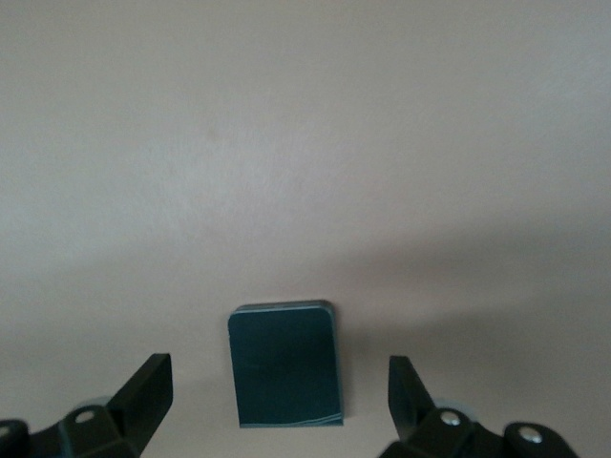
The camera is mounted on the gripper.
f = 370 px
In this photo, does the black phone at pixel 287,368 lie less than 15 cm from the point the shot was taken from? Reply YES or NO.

NO

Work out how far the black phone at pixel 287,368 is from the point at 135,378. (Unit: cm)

13.3 cm

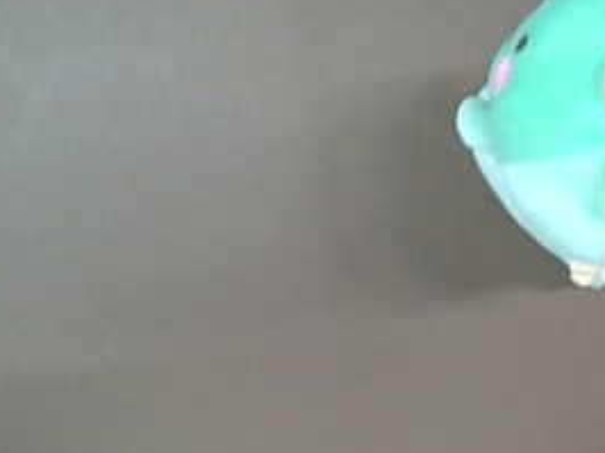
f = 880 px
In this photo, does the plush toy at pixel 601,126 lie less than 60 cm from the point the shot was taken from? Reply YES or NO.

YES

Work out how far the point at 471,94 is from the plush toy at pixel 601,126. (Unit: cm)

18.9 cm

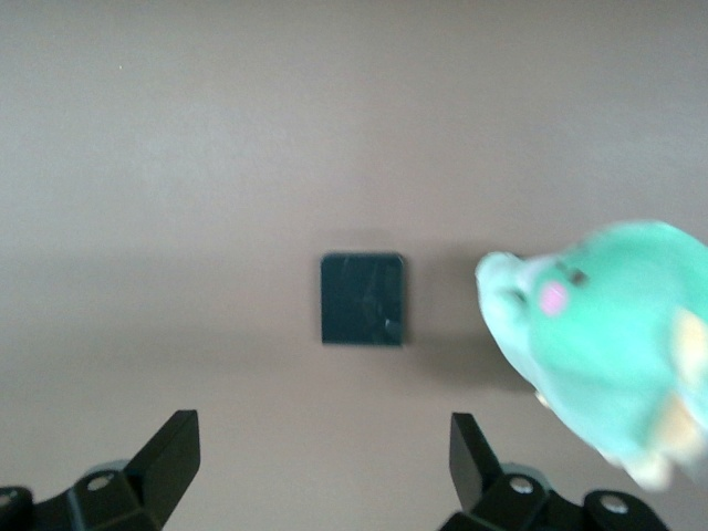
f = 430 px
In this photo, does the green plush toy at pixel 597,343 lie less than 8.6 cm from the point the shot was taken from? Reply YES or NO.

NO

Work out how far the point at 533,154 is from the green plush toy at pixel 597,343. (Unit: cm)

19.7 cm

